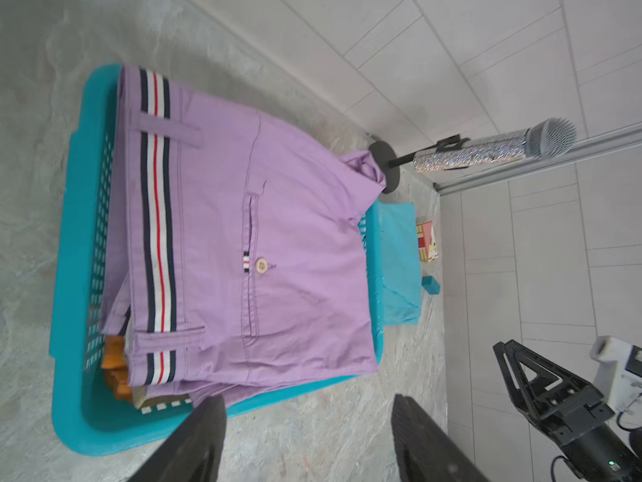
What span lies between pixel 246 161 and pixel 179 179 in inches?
2.55

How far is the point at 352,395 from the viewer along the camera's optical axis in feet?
1.567

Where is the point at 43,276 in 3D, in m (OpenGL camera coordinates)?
(-0.246, -0.029, -0.233)

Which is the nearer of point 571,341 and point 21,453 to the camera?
point 21,453

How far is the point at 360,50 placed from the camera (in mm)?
439

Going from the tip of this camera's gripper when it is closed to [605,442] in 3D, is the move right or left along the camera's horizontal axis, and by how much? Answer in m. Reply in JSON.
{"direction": "right", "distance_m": 0.319}

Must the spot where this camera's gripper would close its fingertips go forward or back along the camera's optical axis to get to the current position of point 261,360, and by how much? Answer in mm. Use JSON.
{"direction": "forward", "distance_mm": 148}

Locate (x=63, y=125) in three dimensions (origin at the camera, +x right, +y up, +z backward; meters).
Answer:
(-0.247, 0.104, -0.254)

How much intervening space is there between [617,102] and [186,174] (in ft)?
2.414

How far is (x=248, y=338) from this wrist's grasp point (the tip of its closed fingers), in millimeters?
165

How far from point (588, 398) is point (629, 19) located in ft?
1.504

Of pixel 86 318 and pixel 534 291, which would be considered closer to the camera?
pixel 86 318

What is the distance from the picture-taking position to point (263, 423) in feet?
1.170

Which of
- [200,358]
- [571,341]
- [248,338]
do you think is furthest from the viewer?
[571,341]

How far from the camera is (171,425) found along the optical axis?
19.9cm

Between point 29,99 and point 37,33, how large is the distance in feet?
0.207

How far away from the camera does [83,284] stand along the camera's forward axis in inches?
6.81

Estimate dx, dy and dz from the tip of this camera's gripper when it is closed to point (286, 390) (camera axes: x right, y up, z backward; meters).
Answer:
(-0.034, -0.092, -0.179)

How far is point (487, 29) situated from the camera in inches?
15.61

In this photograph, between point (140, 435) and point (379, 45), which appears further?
point (379, 45)

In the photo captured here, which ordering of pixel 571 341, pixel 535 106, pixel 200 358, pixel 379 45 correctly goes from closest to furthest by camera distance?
pixel 200 358 < pixel 379 45 < pixel 535 106 < pixel 571 341

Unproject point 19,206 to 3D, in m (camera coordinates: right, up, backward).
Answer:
(-0.263, 0.028, -0.228)

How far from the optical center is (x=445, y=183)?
821mm

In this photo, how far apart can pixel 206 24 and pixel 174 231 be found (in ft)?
1.026

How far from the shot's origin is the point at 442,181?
2.646ft

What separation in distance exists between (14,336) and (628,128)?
3.265 feet

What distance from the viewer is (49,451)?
22.2 centimetres
